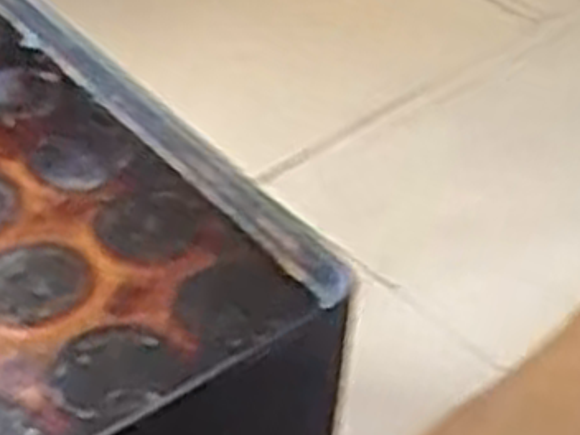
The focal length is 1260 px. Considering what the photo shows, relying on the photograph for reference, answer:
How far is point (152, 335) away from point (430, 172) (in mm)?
957

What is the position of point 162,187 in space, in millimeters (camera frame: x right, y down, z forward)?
(-89, -21, 880)

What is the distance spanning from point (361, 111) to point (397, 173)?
0.673ft

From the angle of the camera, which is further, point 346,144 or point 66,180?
point 346,144

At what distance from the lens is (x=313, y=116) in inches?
71.99

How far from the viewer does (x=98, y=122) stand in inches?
36.58

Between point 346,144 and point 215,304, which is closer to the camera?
point 215,304

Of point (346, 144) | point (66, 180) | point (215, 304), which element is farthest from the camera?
point (346, 144)

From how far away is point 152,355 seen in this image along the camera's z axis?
759 millimetres

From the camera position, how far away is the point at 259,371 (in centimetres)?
75.8

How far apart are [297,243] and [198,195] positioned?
0.094 m

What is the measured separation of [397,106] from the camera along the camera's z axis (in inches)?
73.07

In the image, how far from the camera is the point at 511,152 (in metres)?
1.742

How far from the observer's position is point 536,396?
56.85 inches

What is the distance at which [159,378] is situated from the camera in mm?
744

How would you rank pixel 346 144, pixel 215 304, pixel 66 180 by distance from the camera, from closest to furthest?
pixel 215 304, pixel 66 180, pixel 346 144

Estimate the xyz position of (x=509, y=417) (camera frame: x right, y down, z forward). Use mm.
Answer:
(246, 224, 1416)

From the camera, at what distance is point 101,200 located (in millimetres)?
863

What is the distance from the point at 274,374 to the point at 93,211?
0.182 metres

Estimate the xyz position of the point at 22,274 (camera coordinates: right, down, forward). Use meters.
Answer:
(-0.172, 0.037, 0.807)

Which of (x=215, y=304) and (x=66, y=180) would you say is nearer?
(x=215, y=304)

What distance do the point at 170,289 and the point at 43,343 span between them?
88 mm

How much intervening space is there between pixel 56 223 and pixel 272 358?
18.7 centimetres
